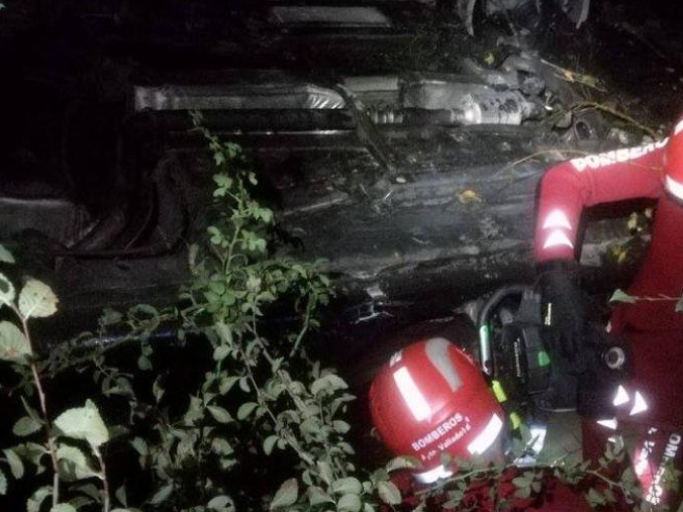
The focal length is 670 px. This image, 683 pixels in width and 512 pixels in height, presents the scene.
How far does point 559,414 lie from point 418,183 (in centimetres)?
155

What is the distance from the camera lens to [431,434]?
89.6 inches

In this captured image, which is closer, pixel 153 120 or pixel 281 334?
pixel 281 334

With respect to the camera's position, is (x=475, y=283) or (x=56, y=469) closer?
(x=56, y=469)

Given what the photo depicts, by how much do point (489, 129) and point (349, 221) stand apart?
1.09 meters

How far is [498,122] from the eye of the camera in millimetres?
3785

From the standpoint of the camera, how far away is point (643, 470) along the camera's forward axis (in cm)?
316

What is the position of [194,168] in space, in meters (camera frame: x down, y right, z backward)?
(-0.42, -0.69, -3.39)

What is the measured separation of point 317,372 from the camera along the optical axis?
2141 millimetres

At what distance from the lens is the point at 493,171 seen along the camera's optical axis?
3514 mm

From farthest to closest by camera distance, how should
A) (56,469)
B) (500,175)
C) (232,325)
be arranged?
(500,175)
(232,325)
(56,469)

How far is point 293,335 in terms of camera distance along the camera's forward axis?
2.40 meters

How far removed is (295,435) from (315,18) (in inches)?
111

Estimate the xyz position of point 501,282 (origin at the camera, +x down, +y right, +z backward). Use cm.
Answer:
(12, 76, -311)

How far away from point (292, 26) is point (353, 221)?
1.53 m

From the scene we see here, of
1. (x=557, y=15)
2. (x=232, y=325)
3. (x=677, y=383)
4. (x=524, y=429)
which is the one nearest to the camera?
(x=232, y=325)

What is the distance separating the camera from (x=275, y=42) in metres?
4.06

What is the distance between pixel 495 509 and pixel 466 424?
323mm

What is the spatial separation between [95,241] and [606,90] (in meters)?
2.91

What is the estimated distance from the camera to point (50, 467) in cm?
217

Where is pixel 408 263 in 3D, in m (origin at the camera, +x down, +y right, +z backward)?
(0.03, 0.31, -3.04)

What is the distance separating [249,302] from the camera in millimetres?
2071

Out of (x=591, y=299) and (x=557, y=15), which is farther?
(x=557, y=15)
